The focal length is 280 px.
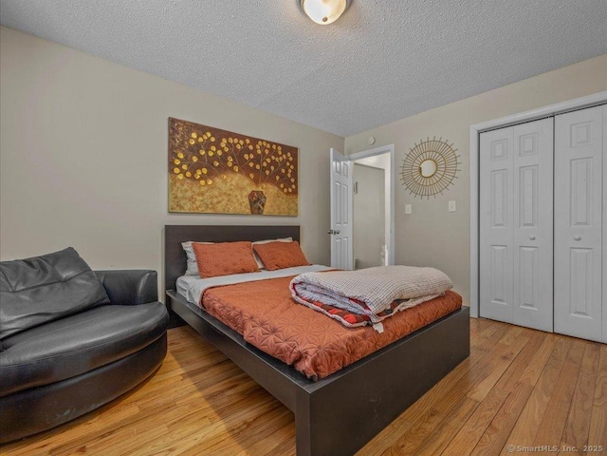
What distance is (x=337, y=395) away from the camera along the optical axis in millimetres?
1092

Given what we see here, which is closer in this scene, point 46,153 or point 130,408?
point 130,408

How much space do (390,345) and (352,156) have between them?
126 inches

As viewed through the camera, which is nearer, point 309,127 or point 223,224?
point 223,224

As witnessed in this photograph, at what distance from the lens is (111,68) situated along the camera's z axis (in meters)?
2.38

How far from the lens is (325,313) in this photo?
1441mm

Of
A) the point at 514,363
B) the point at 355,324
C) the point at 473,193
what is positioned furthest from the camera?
the point at 473,193

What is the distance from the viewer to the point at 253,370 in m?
1.36

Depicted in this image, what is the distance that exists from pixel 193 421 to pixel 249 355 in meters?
0.43

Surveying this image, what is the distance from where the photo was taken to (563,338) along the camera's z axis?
2.39 m

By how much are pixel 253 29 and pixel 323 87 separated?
3.23 feet

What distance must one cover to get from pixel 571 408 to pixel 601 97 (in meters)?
2.35

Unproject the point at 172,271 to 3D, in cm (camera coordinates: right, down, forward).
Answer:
(-126, 41, 268)

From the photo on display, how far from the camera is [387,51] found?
2.18 meters

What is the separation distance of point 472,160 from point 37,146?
3.86 m

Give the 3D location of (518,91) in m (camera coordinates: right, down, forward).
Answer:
(2.04, -1.29, 2.66)

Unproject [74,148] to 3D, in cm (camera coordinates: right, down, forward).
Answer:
(-183, -63, 223)

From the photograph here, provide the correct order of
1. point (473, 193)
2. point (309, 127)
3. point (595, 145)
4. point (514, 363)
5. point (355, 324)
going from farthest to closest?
point (309, 127) → point (473, 193) → point (595, 145) → point (514, 363) → point (355, 324)

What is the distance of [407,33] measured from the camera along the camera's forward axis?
198 centimetres

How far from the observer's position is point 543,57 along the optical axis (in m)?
2.27

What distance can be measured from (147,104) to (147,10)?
917 millimetres

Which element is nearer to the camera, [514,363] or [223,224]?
[514,363]

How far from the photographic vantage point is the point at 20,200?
2027mm
